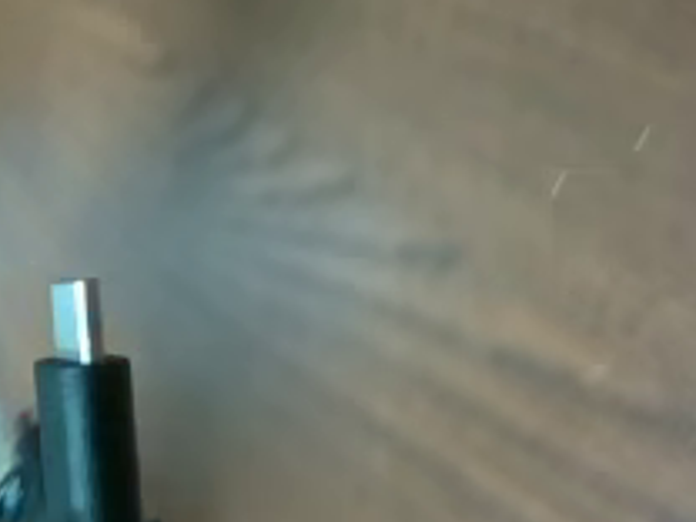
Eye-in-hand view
Depth reading at the spot at pixel [376, 25]? No need to be exact.
30 cm
What's the range from the camera to the spot at pixel [396, 332]? No need to be exact.
30 cm
The spot at pixel [225, 450] or the spot at pixel [607, 309]: which one is nearer the camera?
the spot at pixel [607, 309]
